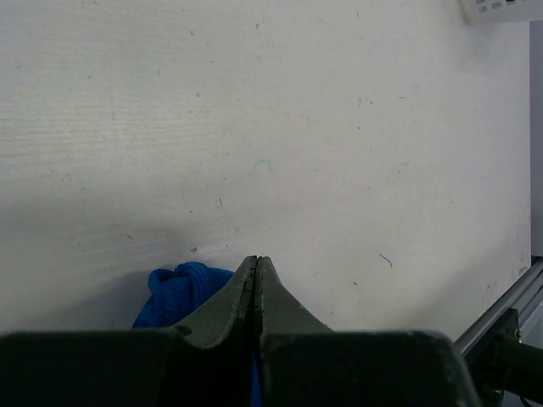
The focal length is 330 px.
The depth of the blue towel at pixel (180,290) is 140 mm.
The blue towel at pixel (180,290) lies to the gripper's left.
